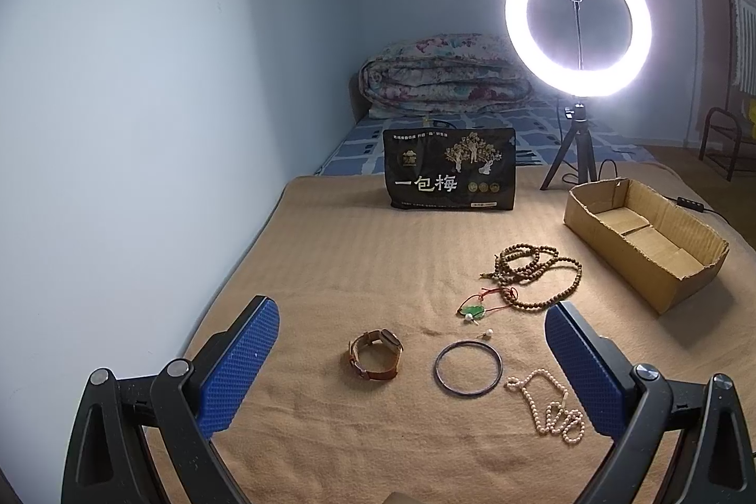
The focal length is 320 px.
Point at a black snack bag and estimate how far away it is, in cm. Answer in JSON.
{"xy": [447, 168], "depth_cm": 57.0}
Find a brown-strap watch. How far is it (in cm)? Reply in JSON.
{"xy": [382, 336], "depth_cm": 33.6}
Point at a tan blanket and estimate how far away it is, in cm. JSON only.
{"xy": [318, 445], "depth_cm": 23.7}
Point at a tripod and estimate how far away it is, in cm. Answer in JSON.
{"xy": [577, 133], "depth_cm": 51.2}
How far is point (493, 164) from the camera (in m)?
0.549
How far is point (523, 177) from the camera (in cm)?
68.3
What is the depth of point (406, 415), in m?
0.266
